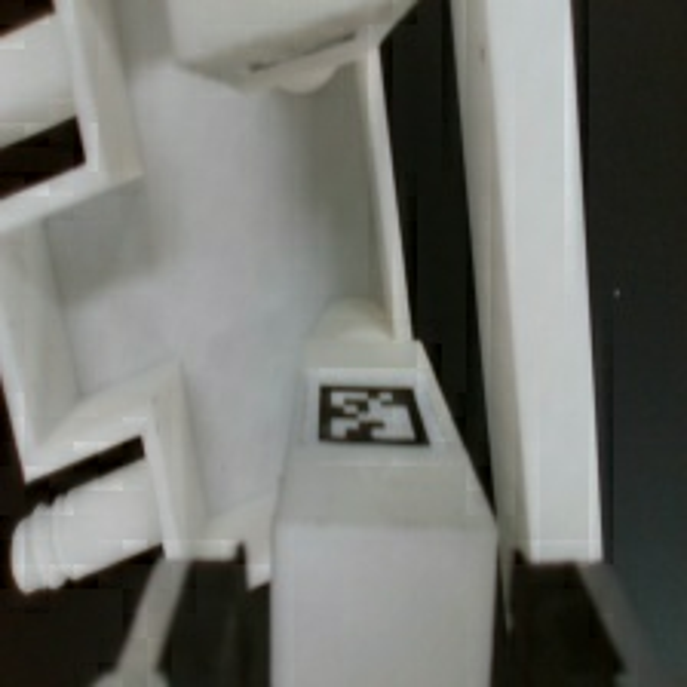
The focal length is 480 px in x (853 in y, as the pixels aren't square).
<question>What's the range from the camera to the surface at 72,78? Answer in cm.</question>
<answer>12.1 cm</answer>
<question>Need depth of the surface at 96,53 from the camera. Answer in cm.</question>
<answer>11.9 cm</answer>
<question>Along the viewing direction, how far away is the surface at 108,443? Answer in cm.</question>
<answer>12.3 cm</answer>
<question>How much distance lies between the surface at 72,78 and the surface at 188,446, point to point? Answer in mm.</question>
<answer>63 mm</answer>
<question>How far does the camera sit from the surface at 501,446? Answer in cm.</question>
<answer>14.9 cm</answer>
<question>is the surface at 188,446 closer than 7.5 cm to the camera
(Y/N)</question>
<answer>N</answer>
